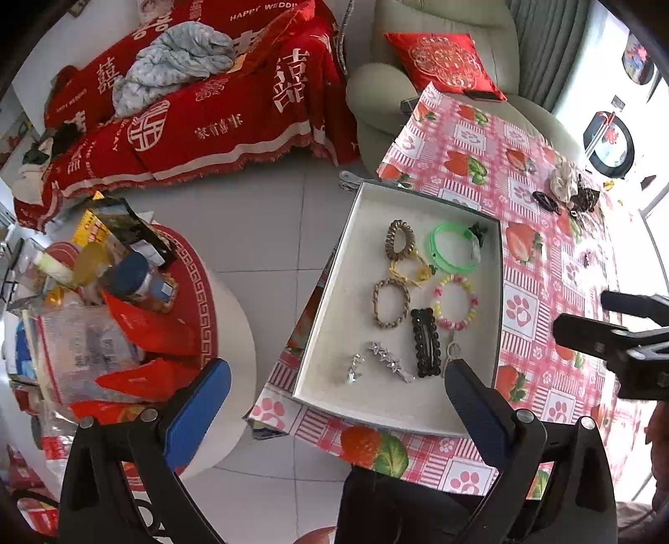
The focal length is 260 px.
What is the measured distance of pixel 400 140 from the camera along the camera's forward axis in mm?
407

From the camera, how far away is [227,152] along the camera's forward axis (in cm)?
94.0

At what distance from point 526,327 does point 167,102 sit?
4.727 ft

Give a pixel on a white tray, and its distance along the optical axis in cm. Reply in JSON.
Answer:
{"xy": [343, 293], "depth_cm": 30.9}

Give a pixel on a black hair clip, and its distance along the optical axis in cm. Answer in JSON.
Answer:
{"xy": [425, 341], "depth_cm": 27.6}

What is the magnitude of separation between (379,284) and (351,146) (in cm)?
85.8

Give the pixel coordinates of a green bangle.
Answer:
(454, 247)

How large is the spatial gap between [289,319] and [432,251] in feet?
2.07

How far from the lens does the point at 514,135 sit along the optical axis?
0.46m

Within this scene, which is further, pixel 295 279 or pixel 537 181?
pixel 295 279

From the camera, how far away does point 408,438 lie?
0.25 metres

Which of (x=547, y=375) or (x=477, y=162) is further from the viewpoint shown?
(x=477, y=162)

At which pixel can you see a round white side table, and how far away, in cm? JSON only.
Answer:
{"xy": [233, 349], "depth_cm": 58.3}

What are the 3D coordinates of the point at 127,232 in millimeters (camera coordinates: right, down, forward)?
(-447, -114, 408)

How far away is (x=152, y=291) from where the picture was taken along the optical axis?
443 millimetres

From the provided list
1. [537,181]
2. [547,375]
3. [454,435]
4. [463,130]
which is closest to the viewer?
[454,435]

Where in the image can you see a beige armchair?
[481, 24]

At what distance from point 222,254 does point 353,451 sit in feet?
3.02

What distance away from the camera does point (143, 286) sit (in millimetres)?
411

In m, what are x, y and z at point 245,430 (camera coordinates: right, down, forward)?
(-0.308, 0.485, 0.732)

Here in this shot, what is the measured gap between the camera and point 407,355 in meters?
0.28

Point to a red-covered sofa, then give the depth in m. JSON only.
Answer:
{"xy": [188, 105], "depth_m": 0.744}

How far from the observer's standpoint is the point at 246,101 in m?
0.76
